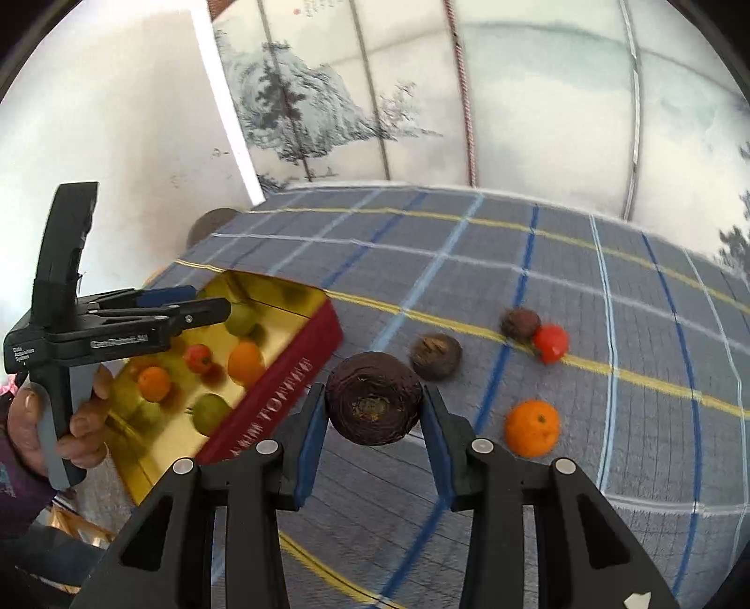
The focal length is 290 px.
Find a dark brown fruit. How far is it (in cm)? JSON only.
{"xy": [373, 394], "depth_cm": 10.6}
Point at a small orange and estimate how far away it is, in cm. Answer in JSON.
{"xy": [532, 424], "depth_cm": 14.6}
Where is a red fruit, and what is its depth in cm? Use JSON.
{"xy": [551, 339], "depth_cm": 19.1}
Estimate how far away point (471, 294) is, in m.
0.277
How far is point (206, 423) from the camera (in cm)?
18.7
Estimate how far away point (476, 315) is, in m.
0.256
